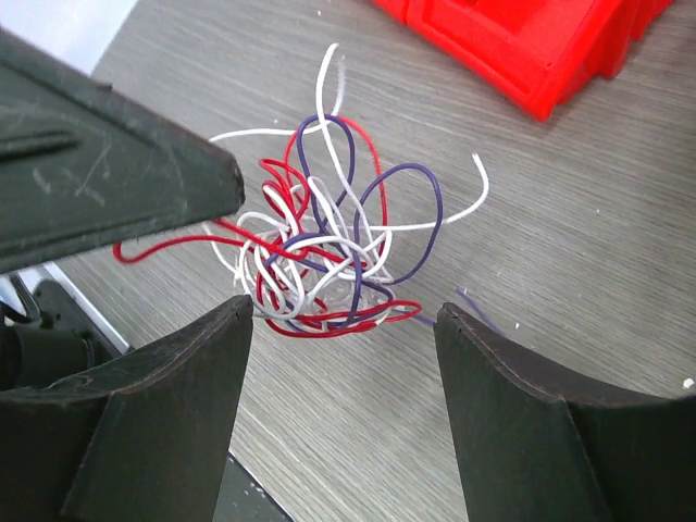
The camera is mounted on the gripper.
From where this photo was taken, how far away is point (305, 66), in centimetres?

Approximately 34.3 cm.

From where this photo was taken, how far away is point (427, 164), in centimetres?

Approximately 28.1 cm.

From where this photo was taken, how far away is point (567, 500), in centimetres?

Approximately 6.6 cm.

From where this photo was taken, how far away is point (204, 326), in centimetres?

Approximately 11.5 cm.

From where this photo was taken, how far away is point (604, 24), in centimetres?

Approximately 19.1 cm.

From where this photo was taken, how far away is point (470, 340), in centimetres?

Approximately 10.9 cm.

